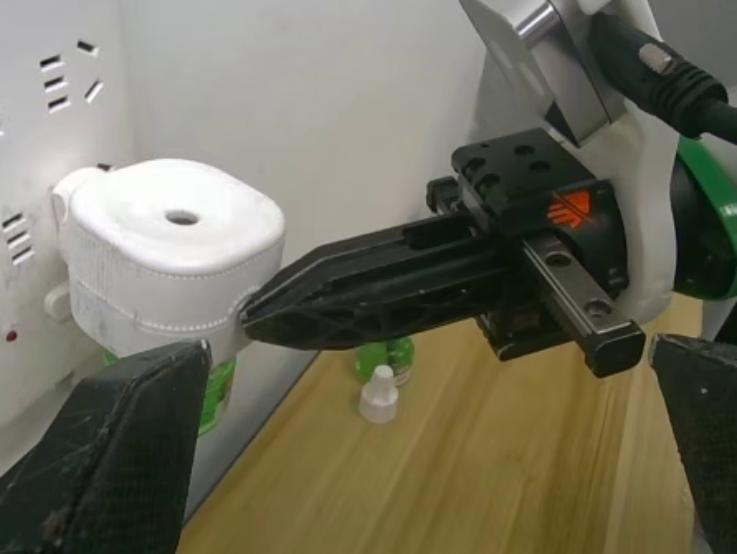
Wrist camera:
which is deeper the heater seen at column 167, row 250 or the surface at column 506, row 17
the heater seen at column 167, row 250
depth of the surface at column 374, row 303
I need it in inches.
6.6 in
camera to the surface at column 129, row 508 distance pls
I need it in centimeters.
7.1 cm
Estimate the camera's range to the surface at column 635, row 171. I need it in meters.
0.156 m
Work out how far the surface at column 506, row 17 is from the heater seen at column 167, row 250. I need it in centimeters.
9.9 cm
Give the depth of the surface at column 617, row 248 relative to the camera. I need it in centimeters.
16.8 cm
